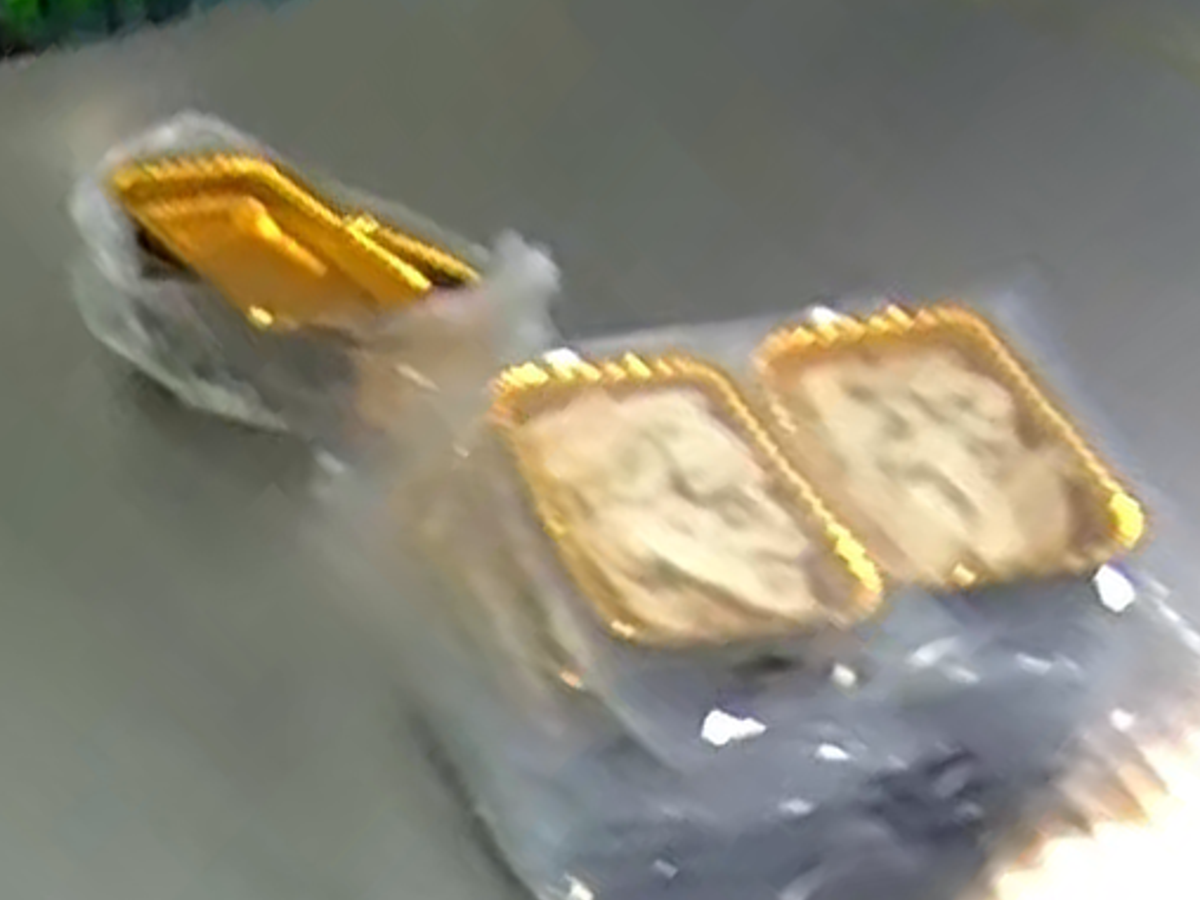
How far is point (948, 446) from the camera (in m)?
0.804
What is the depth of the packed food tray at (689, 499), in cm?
77.4
